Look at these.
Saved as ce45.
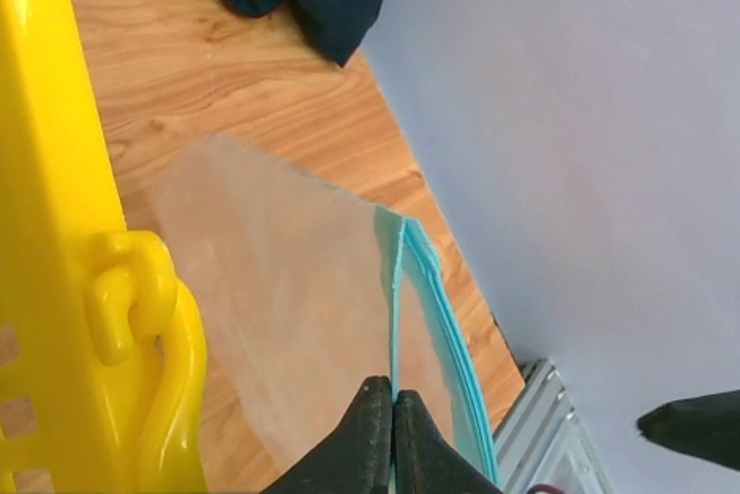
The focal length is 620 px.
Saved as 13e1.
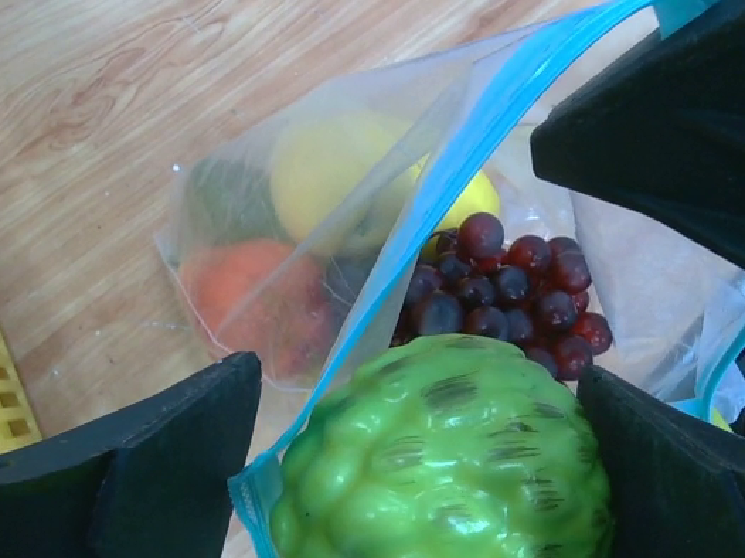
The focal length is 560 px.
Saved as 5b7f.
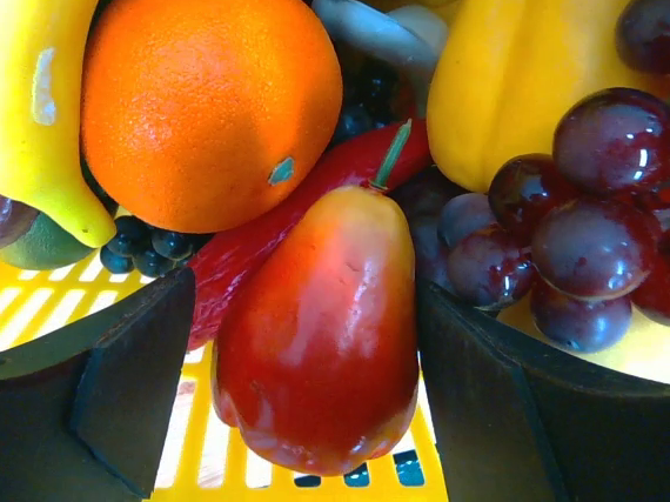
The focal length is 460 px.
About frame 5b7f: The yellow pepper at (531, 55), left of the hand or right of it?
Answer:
Right
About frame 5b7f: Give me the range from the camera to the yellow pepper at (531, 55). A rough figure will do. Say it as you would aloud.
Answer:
Eleven centimetres
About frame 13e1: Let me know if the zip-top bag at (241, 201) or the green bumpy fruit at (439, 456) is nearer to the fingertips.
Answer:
The green bumpy fruit
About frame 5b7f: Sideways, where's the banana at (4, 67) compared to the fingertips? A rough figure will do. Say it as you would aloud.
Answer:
Left by six centimetres
